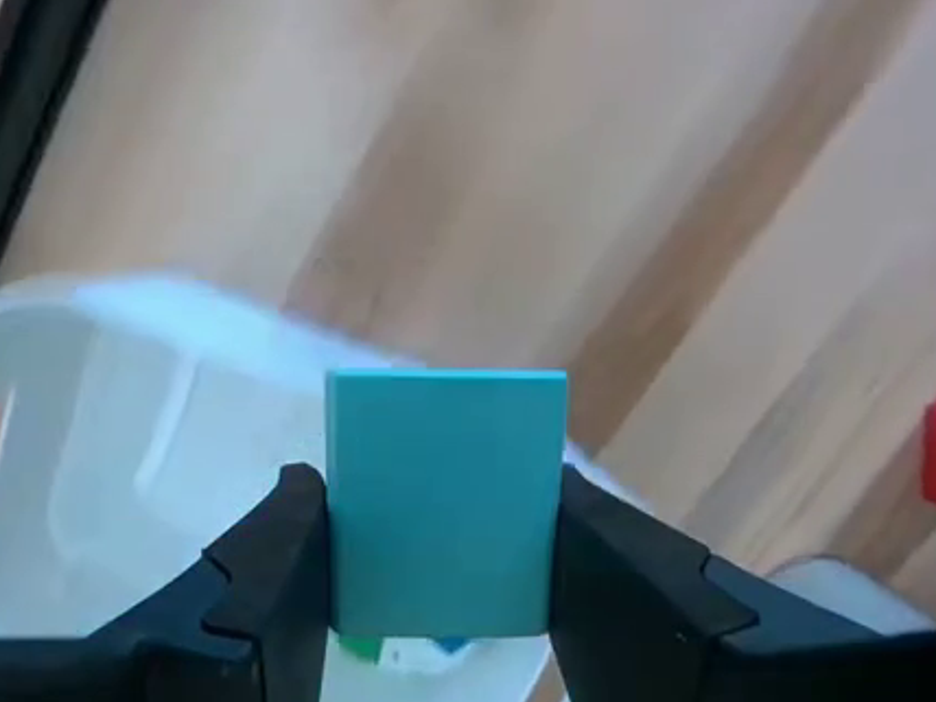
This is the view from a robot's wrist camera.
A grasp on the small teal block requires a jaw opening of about 0.03 m.
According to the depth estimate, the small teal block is 0.09 m from the camera.
